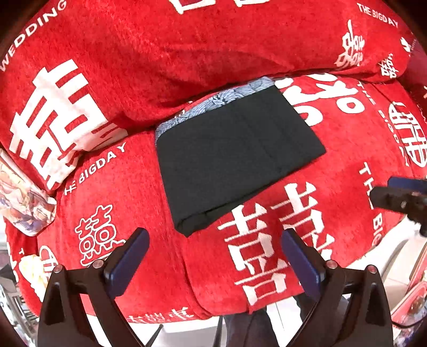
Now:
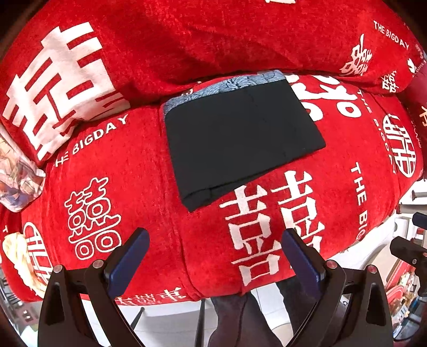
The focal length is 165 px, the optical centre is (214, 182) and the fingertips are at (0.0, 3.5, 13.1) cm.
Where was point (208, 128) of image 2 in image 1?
[196, 151]
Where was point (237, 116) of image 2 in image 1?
[225, 134]
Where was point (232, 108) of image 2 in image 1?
[220, 126]
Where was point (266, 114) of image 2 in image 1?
[256, 127]
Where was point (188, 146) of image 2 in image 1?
[177, 172]
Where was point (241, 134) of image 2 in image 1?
[230, 153]
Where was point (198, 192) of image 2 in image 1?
[192, 217]
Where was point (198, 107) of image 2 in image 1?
[187, 129]
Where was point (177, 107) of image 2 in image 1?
[165, 133]
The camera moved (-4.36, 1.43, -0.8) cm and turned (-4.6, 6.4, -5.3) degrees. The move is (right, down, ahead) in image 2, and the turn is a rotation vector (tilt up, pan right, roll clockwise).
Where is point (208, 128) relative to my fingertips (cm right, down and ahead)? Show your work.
Match in image 1: (196, 151)
Lens distortion: small
Corrected for the turn = (196, 151) rotated by (4.6, -6.4, 5.3) degrees = (180, 134)
Parallax in x = 180 − 208 = -28 px
Pixels from centre = 180 − 214 = -34 px
Depth = (focal length × move right − pixels from centre × move ahead) ÷ parallax = (165 × (-4.36) − (-34) × (-0.8)) ÷ (-28) = (-719.4 − 27.2) ÷ (-28) = -746.6 ÷ (-28) = 26.7 cm
Right of the camera ≈ -1.1 cm
Down from the camera ≈ -9.0 cm
From the fingertips = (right, down, depth) − fingertips = (-1.1, -9.0, 26.7) − (0.0, 3.5, 13.1) = (-1.1, -12.5, 13.6) cm
Between the fingers? no
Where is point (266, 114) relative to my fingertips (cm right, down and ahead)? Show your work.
Match in image 1: (256, 127)
Lens distortion: too large to triangulate
Depth ≈ 27.2 cm
Right of the camera ≈ 9.5 cm
Down from the camera ≈ -12.4 cm
From the fingertips = (right, down, depth) − fingertips = (9.5, -12.4, 27.2) − (0.0, 3.5, 13.1) = (9.5, -15.9, 14.1) cm
Between the fingers? no
